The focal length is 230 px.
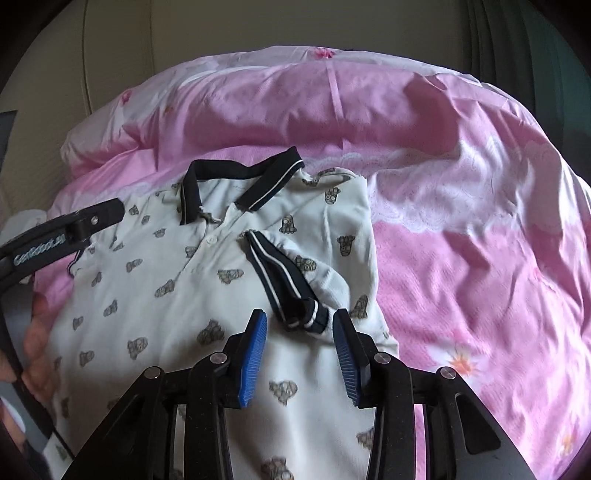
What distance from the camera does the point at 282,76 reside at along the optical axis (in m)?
0.301

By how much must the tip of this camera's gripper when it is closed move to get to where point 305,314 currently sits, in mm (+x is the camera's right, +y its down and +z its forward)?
(3, 4, 18)

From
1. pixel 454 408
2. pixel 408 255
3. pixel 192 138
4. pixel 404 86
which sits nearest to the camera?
pixel 454 408

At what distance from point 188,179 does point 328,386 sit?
29.0cm

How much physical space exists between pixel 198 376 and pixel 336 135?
11.88 inches

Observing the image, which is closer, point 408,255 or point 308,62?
point 408,255

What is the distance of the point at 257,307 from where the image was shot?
16.7cm

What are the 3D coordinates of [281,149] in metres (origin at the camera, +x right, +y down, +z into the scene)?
(-0.026, -0.154, 0.309)

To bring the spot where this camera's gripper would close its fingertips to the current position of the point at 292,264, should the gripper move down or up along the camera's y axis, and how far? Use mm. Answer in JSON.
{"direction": "up", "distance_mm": 27}

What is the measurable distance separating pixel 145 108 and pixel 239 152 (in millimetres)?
396

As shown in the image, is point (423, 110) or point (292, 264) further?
point (423, 110)

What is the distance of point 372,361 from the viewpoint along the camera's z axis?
76mm

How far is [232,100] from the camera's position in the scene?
0.321 m

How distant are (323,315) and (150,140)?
56.1cm

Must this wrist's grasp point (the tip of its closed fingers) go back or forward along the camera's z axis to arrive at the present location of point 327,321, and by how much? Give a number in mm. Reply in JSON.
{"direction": "forward", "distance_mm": 20}

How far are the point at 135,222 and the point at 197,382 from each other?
0.301 meters

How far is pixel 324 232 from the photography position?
21.4cm

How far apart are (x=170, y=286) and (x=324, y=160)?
0.225m

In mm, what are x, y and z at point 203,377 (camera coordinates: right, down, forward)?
(-33, 43, 65)

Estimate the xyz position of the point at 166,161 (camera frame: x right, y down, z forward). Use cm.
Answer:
(-28.4, -19.7, 39.8)

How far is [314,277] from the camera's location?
0.600ft

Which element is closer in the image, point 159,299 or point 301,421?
point 301,421

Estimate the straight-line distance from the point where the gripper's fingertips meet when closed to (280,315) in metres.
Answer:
0.037

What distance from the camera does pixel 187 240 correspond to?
0.750 ft

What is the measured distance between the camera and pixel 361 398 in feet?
0.220

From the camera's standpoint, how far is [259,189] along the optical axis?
0.825 ft

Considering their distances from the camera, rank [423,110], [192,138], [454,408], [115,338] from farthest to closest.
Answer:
[192,138]
[423,110]
[115,338]
[454,408]
